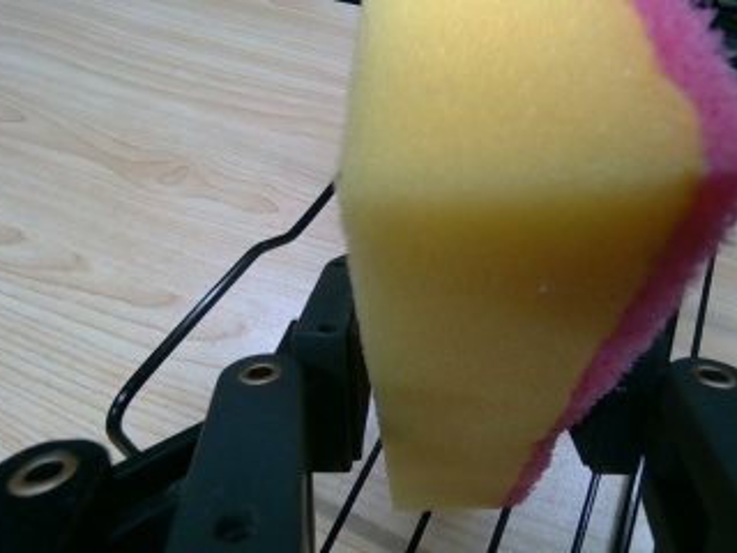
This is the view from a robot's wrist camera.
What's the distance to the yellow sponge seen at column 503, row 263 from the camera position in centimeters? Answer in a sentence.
The range from the camera to the yellow sponge seen at column 503, row 263 is 3.8 centimeters.

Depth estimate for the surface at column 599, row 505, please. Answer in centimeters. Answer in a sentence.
Along the camera's viewing axis, the surface at column 599, row 505 is 14.7 centimeters out.

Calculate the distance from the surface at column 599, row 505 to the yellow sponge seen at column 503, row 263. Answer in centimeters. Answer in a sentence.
The actual distance between the surface at column 599, row 505 and the yellow sponge seen at column 503, row 263 is close to 14.5 centimeters.

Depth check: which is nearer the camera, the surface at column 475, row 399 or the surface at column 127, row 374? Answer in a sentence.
Out of the surface at column 475, row 399 and the surface at column 127, row 374, closest to the camera is the surface at column 475, row 399.

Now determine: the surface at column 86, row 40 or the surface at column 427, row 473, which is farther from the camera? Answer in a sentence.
Of the surface at column 86, row 40 and the surface at column 427, row 473, the camera is farther from the surface at column 86, row 40.

